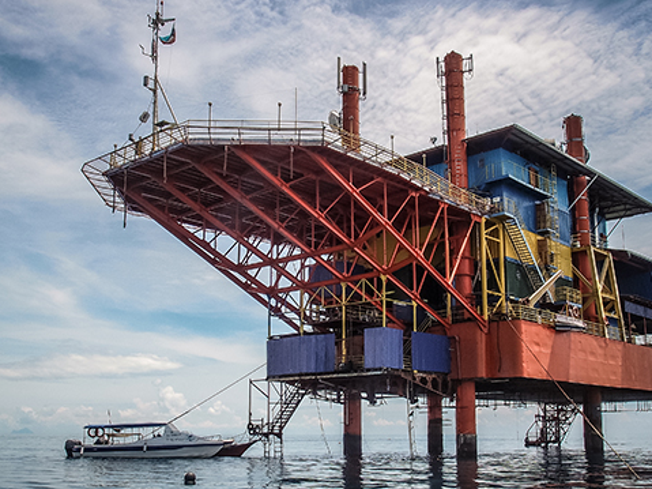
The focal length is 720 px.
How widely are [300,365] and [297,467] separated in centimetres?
682

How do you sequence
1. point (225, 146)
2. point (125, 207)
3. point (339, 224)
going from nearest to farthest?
point (225, 146) → point (125, 207) → point (339, 224)

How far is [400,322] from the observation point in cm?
4712

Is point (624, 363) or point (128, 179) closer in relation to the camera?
point (128, 179)

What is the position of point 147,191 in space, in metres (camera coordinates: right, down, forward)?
(-10.75, -3.20, 43.62)

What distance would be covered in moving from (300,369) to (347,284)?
6.17 m

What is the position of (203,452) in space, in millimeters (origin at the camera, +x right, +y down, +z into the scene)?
(-9164, 15574, 54173)

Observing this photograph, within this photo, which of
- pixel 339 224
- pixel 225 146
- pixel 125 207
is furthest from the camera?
pixel 339 224

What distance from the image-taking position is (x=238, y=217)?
4355cm

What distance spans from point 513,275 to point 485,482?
54.4ft

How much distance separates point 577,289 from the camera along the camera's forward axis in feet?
179

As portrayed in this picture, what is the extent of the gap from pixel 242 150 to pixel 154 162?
5.44 m

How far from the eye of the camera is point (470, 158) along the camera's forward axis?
2054 inches

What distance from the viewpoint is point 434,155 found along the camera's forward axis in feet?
182

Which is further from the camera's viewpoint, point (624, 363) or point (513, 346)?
point (624, 363)

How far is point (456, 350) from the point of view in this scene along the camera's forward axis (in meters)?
45.4

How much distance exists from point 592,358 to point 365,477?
20.0 metres

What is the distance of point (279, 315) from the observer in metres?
50.5

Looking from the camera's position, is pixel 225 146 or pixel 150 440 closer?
pixel 225 146

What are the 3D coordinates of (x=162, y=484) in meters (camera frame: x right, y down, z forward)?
(-8.14, 11.94, 36.08)

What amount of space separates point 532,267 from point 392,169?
15.5 m

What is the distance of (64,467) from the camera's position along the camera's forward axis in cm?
5088

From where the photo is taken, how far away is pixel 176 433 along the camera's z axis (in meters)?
54.8
